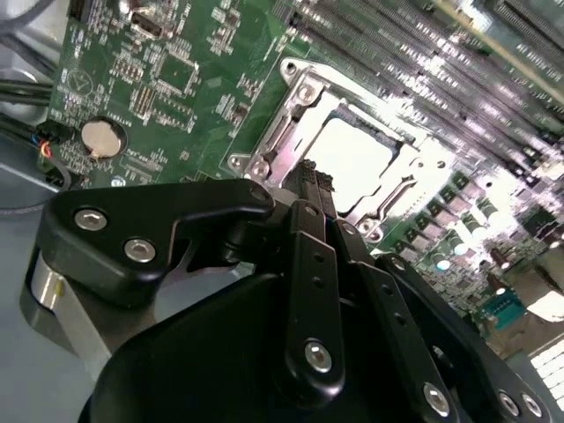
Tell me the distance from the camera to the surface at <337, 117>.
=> The camera is 16.9 centimeters from the surface at <337, 117>.
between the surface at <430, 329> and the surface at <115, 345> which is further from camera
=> The surface at <430, 329> is more distant.
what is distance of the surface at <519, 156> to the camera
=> I'd say 17.7 centimeters.
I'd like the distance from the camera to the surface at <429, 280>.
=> Estimated at 22.7 centimeters.
